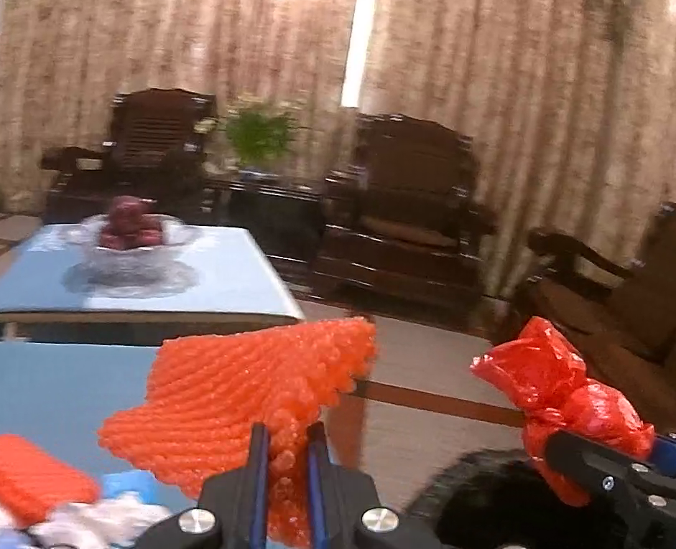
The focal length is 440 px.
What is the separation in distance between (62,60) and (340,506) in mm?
3723

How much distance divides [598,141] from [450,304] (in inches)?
66.53

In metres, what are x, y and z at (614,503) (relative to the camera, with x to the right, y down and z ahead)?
(0.103, 0.077, 0.120)

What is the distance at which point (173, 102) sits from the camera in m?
2.553

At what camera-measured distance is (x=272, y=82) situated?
2.612 m

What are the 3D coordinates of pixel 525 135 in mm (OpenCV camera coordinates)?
(1210, -914, 2563)

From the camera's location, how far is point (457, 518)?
1.192ft

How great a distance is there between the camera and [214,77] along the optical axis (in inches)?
103.00

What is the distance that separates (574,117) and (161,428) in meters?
3.077

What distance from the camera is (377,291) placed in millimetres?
2123

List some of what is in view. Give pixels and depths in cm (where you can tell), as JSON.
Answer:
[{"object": "red bag", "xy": [565, 392], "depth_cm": 17.1}, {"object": "glass fruit bowl", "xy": [134, 257]}, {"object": "orange foam fruit net", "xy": [256, 392]}]

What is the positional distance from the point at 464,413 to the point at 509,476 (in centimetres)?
108.8

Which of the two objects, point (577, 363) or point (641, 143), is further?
point (641, 143)

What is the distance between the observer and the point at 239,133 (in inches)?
85.12

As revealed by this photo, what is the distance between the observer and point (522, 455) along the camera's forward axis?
416 mm

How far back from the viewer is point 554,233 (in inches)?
70.49

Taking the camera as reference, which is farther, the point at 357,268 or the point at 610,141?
the point at 610,141

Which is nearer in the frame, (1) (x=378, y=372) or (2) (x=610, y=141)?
(1) (x=378, y=372)
